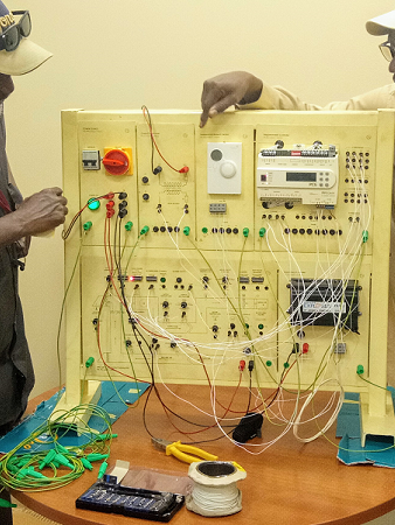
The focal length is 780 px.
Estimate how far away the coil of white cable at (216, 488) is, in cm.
162.7
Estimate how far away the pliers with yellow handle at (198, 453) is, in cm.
188.2
